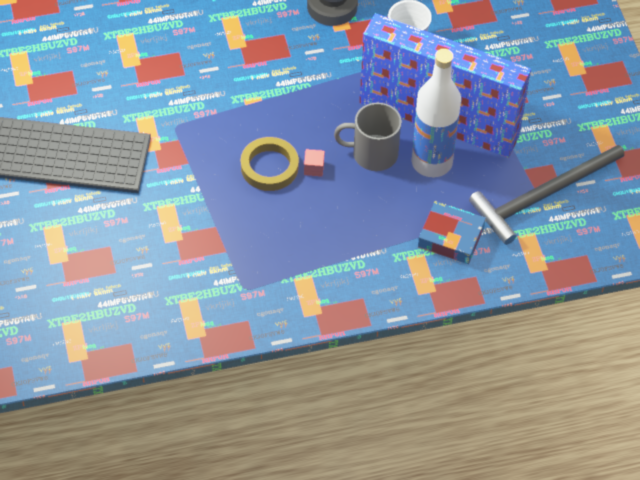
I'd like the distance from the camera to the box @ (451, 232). ~3.37 metres.
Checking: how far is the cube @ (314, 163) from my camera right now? ~3.45 metres.
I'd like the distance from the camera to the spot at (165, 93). ~3.58 metres.
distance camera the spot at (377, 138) ~3.41 metres.
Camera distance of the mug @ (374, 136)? ~3.53 metres.
